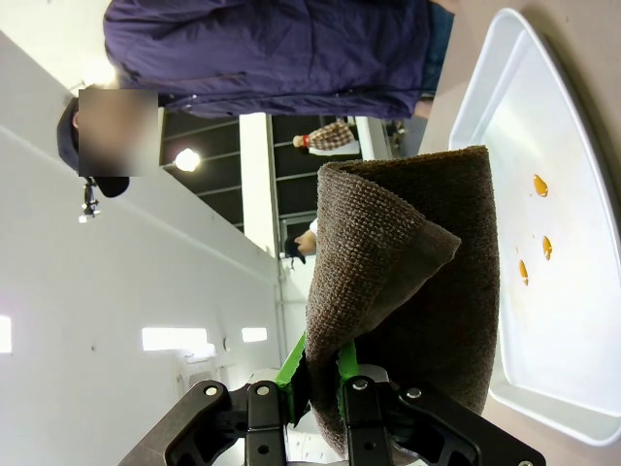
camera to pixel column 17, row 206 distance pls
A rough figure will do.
It's roughly 1.4m from the lens.
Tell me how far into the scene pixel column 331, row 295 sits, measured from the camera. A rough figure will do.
Roughly 0.1m.
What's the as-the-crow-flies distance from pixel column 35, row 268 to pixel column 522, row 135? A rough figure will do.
Somewhere around 2.1m.
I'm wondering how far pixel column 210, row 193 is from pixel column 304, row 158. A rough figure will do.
I get 1.8m.
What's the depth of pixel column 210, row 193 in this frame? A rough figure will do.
I'd say 5.9m.
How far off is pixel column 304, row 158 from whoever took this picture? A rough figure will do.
It's roughly 6.3m from the lens.
